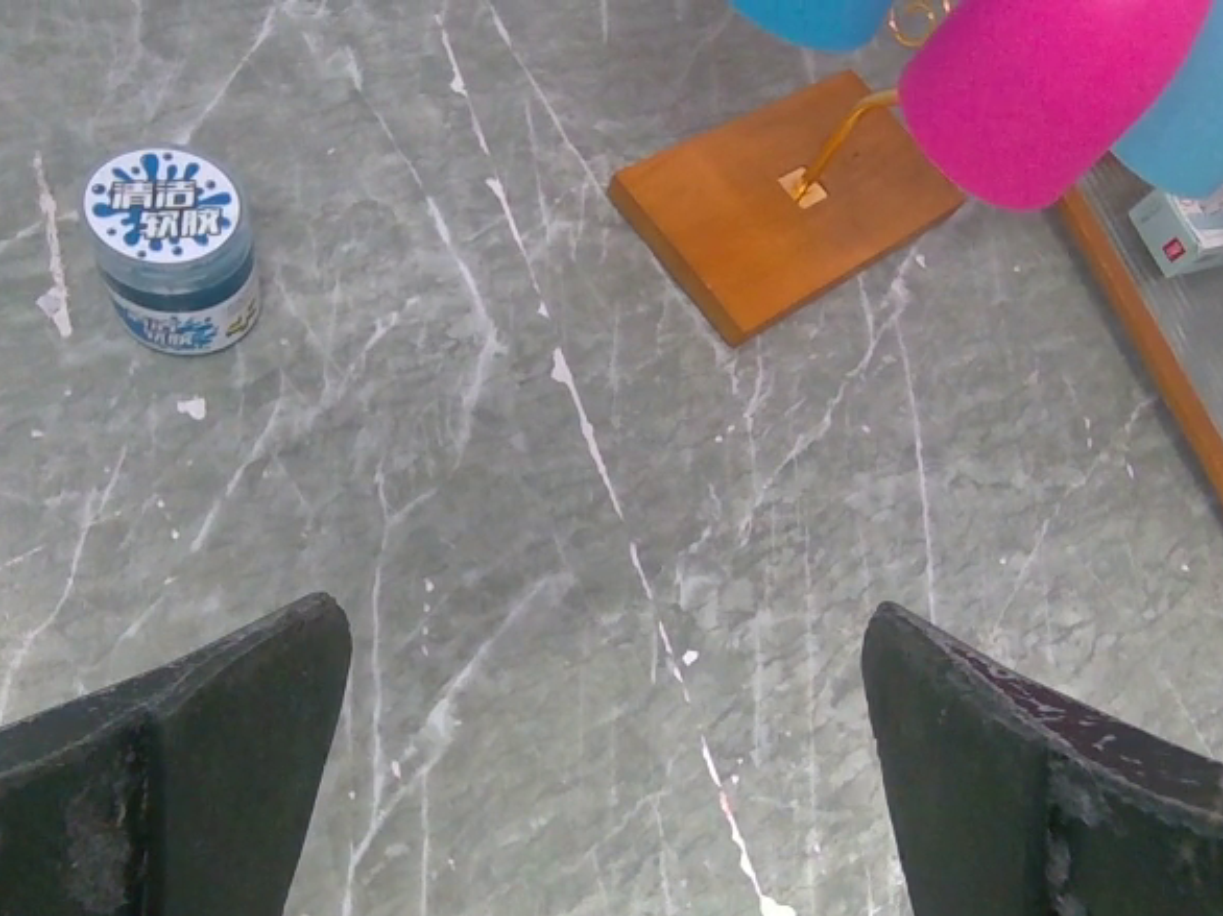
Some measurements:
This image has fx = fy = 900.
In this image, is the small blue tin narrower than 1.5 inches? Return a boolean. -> False
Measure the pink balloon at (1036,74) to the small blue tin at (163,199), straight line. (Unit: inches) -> About 13.4 inches
